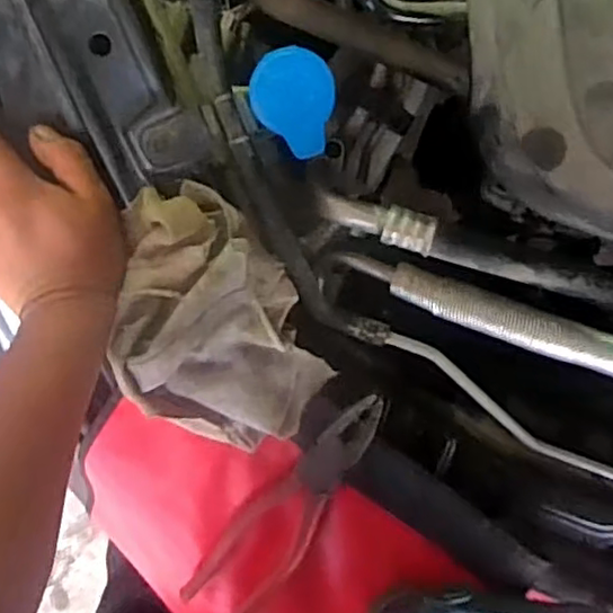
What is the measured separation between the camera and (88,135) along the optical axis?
433 millimetres

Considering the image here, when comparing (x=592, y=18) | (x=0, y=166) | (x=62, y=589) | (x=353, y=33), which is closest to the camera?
(x=592, y=18)

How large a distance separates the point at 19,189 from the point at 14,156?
0.073ft

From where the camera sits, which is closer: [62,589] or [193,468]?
[193,468]

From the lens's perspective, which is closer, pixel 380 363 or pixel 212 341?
pixel 212 341

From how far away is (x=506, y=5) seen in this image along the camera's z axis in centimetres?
34.7

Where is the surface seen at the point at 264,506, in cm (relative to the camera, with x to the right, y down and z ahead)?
(-2.9, 13.6, 49.7)

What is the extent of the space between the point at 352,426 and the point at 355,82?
11.39 inches

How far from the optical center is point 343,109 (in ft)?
1.968

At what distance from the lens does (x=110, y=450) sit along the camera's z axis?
511mm

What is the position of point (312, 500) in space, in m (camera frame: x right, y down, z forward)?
(0.004, 0.129, 0.488)

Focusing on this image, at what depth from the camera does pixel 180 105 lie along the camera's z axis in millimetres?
430

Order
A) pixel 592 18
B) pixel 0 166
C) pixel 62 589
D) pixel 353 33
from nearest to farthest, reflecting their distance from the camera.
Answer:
pixel 592 18
pixel 0 166
pixel 353 33
pixel 62 589

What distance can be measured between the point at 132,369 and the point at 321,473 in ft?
0.464

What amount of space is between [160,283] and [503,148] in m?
0.214

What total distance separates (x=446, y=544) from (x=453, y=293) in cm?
16.7

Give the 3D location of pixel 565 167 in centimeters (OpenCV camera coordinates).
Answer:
(13.3, -7.2, 37.5)

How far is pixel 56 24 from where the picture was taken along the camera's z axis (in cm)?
40.7

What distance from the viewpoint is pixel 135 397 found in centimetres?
45.1

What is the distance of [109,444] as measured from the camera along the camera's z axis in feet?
1.670

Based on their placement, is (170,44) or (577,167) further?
(170,44)

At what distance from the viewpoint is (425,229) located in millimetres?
460

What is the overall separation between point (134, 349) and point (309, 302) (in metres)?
0.117
